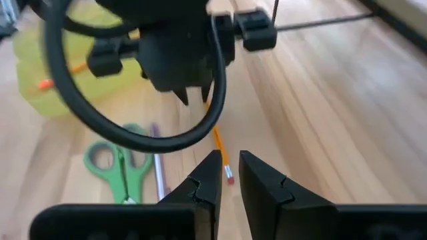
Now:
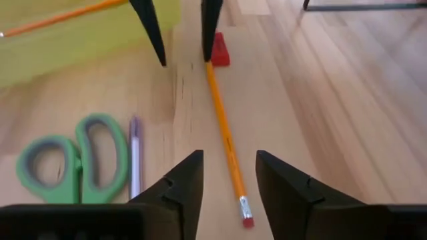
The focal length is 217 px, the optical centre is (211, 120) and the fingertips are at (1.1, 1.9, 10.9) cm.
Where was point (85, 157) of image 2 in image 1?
[124, 151]
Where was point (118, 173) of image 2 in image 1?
[146, 158]
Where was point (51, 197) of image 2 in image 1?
[107, 175]
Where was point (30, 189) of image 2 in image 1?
[94, 173]
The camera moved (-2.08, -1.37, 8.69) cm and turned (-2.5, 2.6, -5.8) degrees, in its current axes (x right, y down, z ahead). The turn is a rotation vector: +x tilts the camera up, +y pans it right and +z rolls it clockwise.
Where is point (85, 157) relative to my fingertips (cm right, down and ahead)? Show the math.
Same point in image 1: (124, 151)
Lens distortion: small
Corrected for the turn = (124, 151) rotated by (2.5, -2.6, 5.8) degrees = (111, 132)
Shift in x = 111 − 85 = 26 px
Pixels from centre = 111 − 211 = -100 px
Depth = (focal length × move right − pixels from centre × move ahead) ÷ shift = (217 × (-2.08) − (-100) × 8.69) ÷ 26 = (-451.36 − (-869)) ÷ 26 = 417.64 ÷ 26 = 16.1 cm
Right of the camera ≈ -9.5 cm
Down from the camera ≈ 2.8 cm
Offset = (right, down, depth) − fingertips = (-9.5, 2.8, 16.1) − (1.1, 1.9, 10.9) = (-10.6, 0.9, 5.2) cm
Between the fingers? no
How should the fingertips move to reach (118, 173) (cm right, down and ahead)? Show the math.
Same point in image 1: (146, 158)
Lens distortion: small
Corrected for the turn = (146, 158) rotated by (2.5, -2.6, 5.8) degrees = (132, 142)
Shift in y = 142 − 173 = -31 px
Pixels from centre = 142 − 120 = 22 px
Depth = (focal length × move down − pixels from centre × move ahead) ÷ shift = (217 × (-1.37) − 22 × 8.69) ÷ (-31) = (-297.29 − 191.18) ÷ (-31) = -488.47 ÷ (-31) = 15.8 cm
Right of the camera = (x − centre x) × depth ÷ focal length = (118 − 211) × 15.8 ÷ 217 = -6.8 cm
Down from the camera = (y − centre y) × depth ÷ focal length = (173 − 120) × 15.8 ÷ 217 = 3.9 cm
Offset = (right, down, depth) − fingertips = (-6.8, 3.9, 15.8) − (1.1, 1.9, 10.9) = (-7.9, 2.0, 4.9) cm
Between the fingers? no
